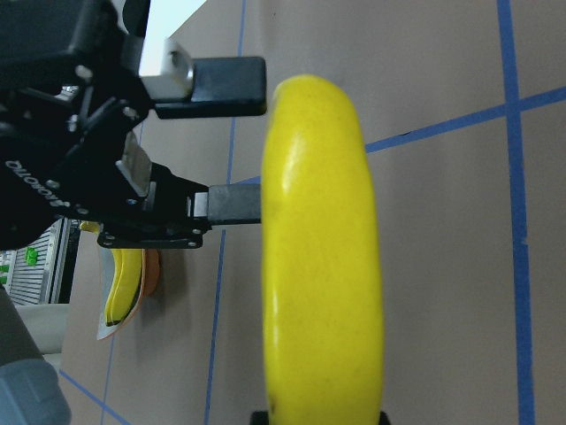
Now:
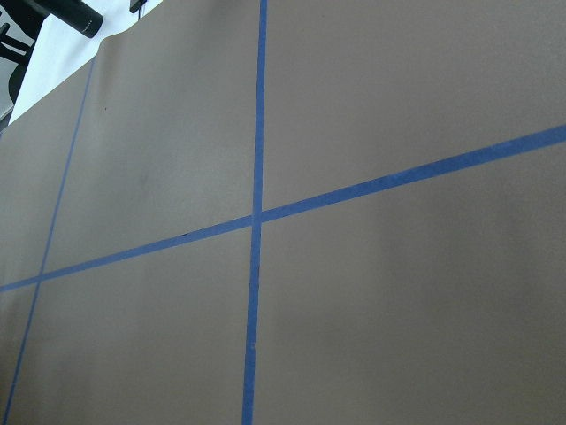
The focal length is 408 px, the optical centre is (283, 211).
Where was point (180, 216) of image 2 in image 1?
[397, 114]
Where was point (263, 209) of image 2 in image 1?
[522, 95]
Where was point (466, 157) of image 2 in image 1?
out of view
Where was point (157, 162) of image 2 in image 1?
[356, 61]
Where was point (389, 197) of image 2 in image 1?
out of view
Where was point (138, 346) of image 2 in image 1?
hidden
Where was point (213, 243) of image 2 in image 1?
[449, 138]
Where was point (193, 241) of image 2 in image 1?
[419, 138]
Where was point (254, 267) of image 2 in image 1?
[514, 160]
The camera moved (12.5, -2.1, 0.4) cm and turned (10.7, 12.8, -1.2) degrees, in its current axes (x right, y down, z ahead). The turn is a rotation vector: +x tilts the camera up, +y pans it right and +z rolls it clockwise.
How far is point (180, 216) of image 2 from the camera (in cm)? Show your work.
In image 1: (397, 114)
Lens distortion: small
With the camera's turn undone = (397, 114) rotated by (-10.7, -12.8, 1.2) degrees = (302, 196)
Parallax in x = 302 - 180 = 122 px
Pixels from centre = 302 - 283 = 19 px
Depth = (focal length * move right - pixels from centre * move ahead) / parallax = (408 * 12.5 - 19 * 0.4) / 122 = (5100 - 7.6) / 122 = 5092.4 / 122 = 41.7 cm
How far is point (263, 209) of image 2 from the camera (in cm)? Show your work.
In image 1: (522, 95)
Lens distortion: small
With the camera's turn undone = (522, 95) rotated by (-10.7, -12.8, 1.2) degrees = (408, 185)
Parallax in x = 408 - 263 = 145 px
Pixels from centre = 408 - 283 = 125 px
Depth = (focal length * move right - pixels from centre * move ahead) / parallax = (408 * 12.5 - 125 * 0.4) / 145 = (5100 - 50) / 145 = 5050 / 145 = 34.8 cm
